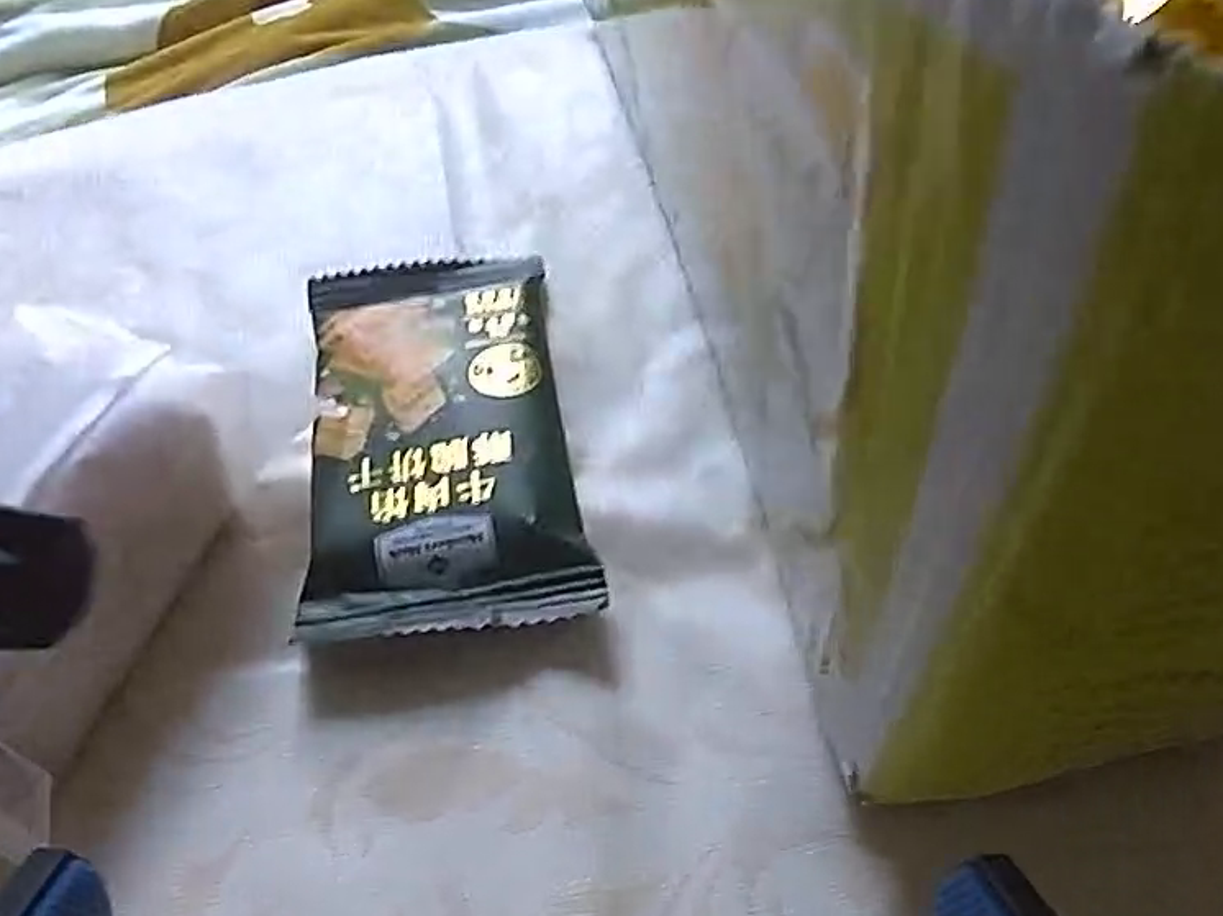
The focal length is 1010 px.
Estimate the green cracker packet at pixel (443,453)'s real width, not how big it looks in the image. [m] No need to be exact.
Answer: Maybe 0.05 metres.
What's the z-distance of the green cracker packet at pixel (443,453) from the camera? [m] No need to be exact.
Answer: 0.18 metres, roughly.
